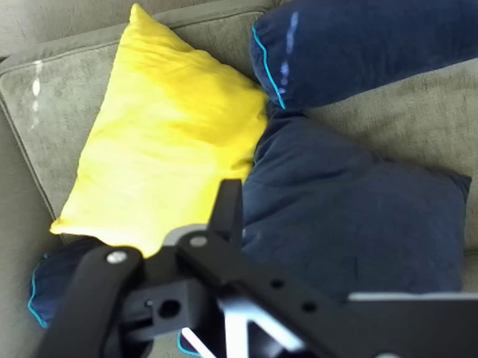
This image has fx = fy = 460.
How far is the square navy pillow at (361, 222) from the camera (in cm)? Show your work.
Real size ≈ 36.0 cm
Edges: (246, 178), (461, 261)
Size in the image = sqrt((461 - 246)^2 + (261 - 178)^2) = 230 px
Depth = focal length * real size / size in the image = 460 * 36.0 / 230 = 72.0 cm
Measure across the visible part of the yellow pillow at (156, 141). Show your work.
Real size ≈ 28.3 cm
Edges: (96, 119), (246, 174)
Size in the image = sqrt((246 - 96)^2 + (174 - 119)^2) = 160 px
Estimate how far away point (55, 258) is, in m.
0.917
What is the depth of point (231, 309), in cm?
9.4
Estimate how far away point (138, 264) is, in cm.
10.6
